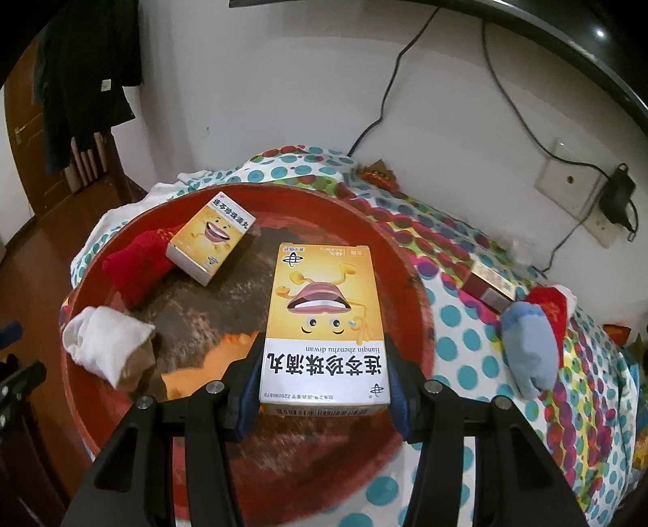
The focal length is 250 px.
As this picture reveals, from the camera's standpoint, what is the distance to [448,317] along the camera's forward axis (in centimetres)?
22.3

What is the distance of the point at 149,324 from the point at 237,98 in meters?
0.51

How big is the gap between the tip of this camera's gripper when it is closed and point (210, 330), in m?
0.11

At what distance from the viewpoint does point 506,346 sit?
0.19 m

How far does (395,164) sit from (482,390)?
33.3cm

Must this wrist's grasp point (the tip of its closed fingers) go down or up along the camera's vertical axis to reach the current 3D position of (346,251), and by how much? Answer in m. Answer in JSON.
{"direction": "up", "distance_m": 0.049}

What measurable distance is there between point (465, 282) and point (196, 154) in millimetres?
796

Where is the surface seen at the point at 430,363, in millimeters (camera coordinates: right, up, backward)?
(73, -59, -151)

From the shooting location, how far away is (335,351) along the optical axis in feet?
0.30

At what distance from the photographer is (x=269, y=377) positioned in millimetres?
84

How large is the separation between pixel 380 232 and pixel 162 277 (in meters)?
0.21

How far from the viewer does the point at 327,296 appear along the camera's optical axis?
108 millimetres

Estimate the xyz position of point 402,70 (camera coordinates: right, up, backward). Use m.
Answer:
(0.110, 0.285, -0.247)

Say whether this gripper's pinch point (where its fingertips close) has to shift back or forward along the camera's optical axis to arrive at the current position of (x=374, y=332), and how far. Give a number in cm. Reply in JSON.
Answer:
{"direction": "back", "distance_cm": 3.2}

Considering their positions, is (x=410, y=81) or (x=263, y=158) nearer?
(x=410, y=81)

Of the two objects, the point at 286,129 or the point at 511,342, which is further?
the point at 286,129

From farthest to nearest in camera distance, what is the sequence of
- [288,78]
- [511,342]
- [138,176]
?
[138,176] > [288,78] > [511,342]

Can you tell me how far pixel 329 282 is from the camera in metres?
0.11

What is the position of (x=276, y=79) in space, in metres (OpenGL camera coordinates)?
(-0.089, 0.370, -0.360)

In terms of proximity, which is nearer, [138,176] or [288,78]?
[288,78]

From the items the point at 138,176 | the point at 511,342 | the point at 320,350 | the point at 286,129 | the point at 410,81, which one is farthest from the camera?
the point at 138,176

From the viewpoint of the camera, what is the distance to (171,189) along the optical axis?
55.7 centimetres

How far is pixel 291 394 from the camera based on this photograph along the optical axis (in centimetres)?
8.0

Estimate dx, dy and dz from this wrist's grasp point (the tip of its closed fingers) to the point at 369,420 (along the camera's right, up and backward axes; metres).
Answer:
(0.032, -0.067, -0.026)

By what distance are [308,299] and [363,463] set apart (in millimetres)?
100

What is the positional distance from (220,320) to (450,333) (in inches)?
8.22

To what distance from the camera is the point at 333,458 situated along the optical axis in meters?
0.14
